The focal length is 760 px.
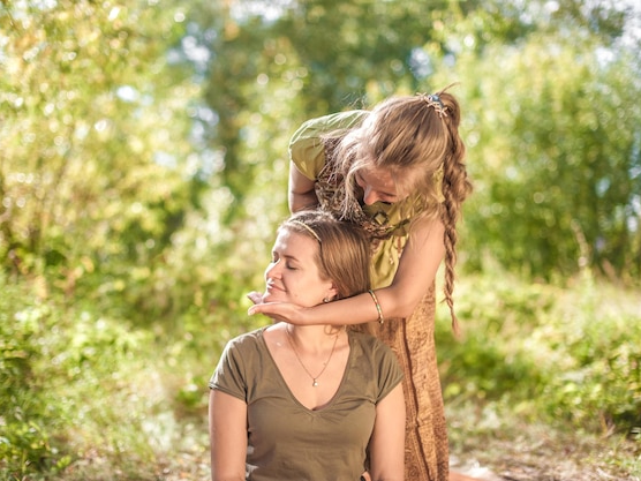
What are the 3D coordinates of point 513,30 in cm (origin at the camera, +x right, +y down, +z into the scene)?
(222, -242, 883)

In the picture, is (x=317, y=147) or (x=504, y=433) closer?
(x=317, y=147)

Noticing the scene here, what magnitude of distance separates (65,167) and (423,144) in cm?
428

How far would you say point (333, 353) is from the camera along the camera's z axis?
2.68 m

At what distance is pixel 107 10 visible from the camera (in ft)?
15.3

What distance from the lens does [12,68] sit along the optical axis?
4520 millimetres

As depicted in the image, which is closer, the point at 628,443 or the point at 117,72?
the point at 628,443

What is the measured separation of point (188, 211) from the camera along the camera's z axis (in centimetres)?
991

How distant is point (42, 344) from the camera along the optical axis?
13.7 feet

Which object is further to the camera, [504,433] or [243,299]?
[243,299]

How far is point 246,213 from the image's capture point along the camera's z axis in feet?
30.7

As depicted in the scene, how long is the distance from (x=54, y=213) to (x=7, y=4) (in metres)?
2.59

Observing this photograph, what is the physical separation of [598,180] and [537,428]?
441 centimetres

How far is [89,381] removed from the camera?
13.9 feet

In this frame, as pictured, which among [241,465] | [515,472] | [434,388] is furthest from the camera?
[515,472]

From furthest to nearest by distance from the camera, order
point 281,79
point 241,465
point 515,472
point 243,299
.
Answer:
point 281,79, point 243,299, point 515,472, point 241,465

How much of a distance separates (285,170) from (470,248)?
2.37 m

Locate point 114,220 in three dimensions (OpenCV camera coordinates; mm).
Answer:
(-1895, -181, 6977)

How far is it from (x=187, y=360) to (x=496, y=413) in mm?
2139

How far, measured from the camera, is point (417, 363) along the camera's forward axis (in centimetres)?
301

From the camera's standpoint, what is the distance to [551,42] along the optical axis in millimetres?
8415

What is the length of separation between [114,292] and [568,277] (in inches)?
173

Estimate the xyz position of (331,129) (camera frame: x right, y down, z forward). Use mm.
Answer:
(42, -423, 2912)
